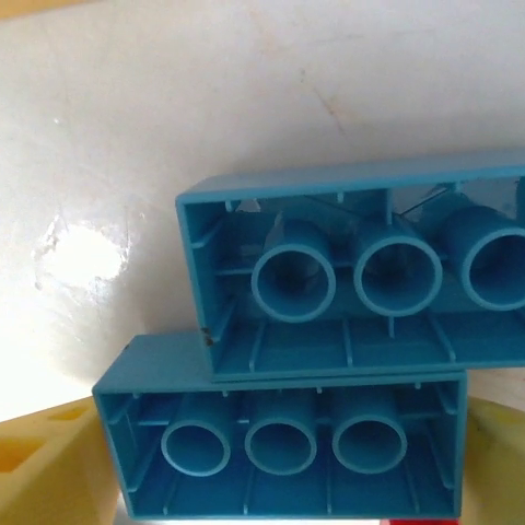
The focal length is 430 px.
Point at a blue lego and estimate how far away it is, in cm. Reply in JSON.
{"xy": [175, 464], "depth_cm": 7.9}
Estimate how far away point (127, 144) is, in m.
0.084
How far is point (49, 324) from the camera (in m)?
0.099
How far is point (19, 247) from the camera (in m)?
0.093
